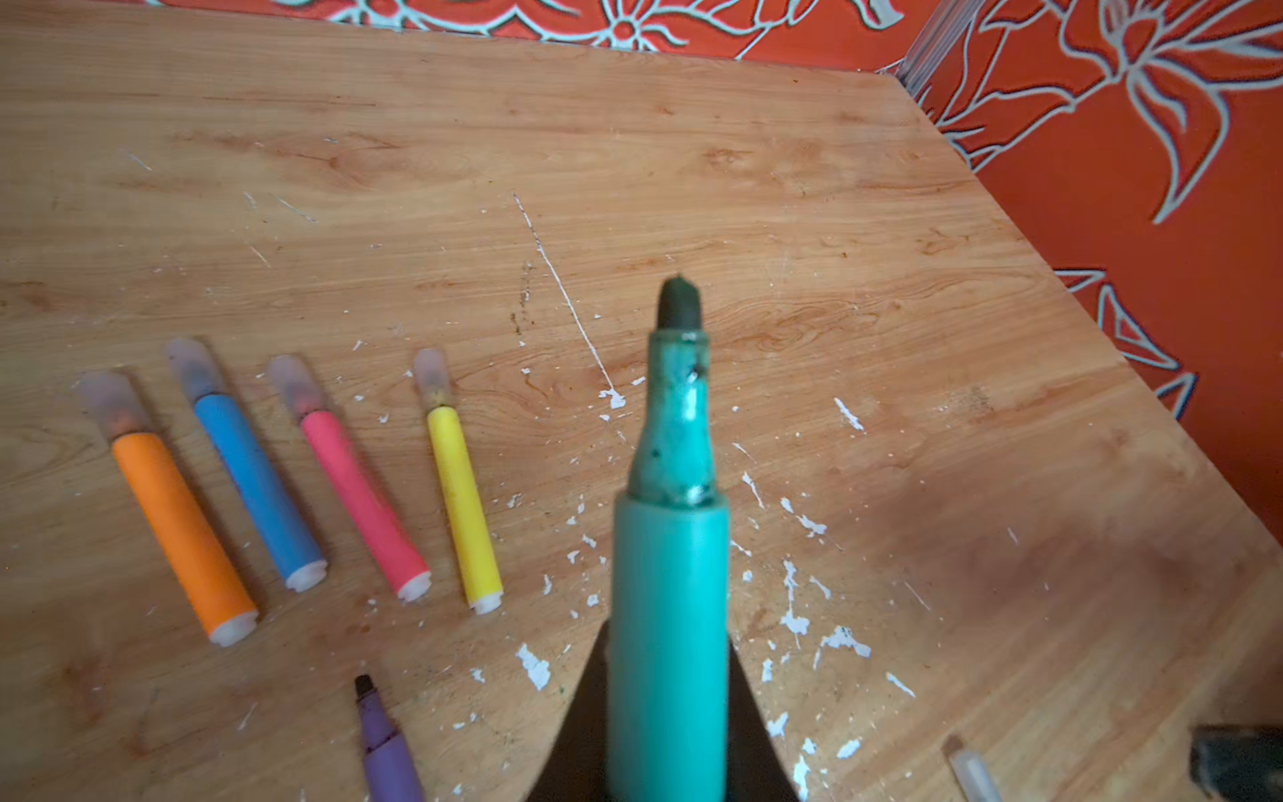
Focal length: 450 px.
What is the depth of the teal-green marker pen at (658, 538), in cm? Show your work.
Real span ≈ 1.4 cm
Opposite edges: (614, 538), (729, 540)
Apparent span = √((729 − 614)² + (540 − 538)²) = 115 px
Distance from the camera = focal length × real span / apparent span = 450 × 1.4 / 115 = 5.5 cm
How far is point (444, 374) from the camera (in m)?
0.255
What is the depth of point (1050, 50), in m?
0.540
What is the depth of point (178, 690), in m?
0.176
